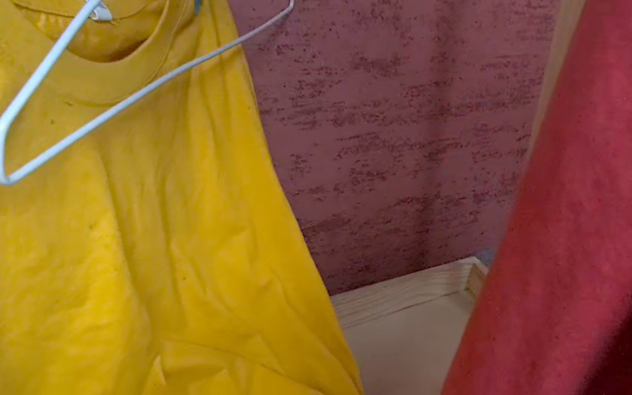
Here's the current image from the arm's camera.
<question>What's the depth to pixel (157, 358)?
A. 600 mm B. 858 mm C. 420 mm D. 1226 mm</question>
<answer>C. 420 mm</answer>
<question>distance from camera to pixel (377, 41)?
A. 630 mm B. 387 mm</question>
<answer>A. 630 mm</answer>
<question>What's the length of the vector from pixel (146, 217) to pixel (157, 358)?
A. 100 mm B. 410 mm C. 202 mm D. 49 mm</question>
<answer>A. 100 mm</answer>
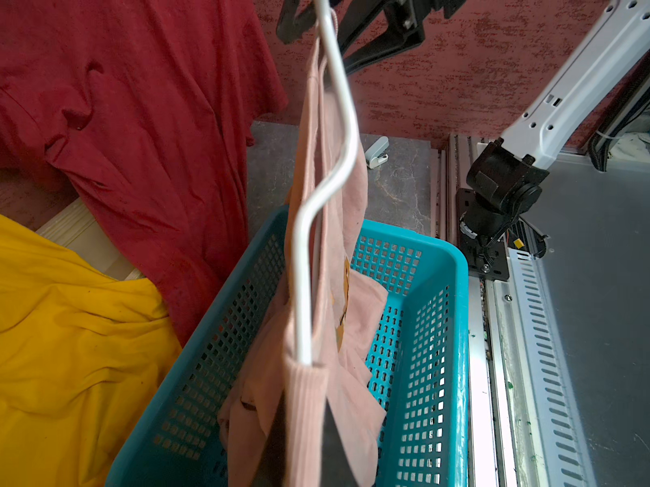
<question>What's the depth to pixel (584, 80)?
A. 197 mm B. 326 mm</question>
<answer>B. 326 mm</answer>
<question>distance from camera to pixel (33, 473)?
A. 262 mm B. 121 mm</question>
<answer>A. 262 mm</answer>
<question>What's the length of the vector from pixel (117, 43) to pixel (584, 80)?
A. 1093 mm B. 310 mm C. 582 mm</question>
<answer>C. 582 mm</answer>
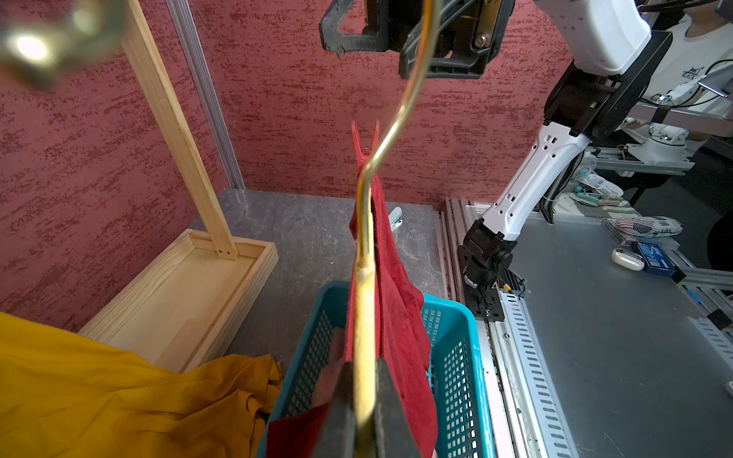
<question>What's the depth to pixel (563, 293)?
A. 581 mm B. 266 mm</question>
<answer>A. 581 mm</answer>
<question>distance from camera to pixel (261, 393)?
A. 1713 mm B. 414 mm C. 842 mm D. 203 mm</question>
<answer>B. 414 mm</answer>
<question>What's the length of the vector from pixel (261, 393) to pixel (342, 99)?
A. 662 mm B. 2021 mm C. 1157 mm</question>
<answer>A. 662 mm</answer>
